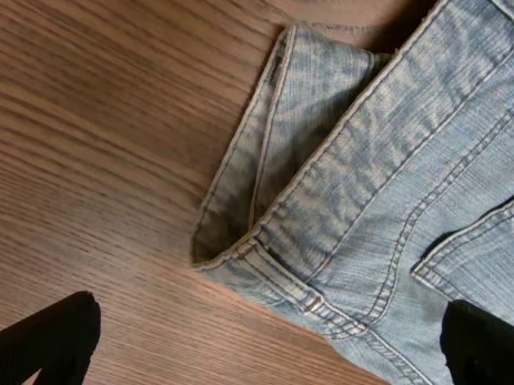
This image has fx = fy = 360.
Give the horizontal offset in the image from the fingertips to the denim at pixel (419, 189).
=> right 3.2 in
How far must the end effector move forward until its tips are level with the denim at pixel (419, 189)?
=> 4.3 in
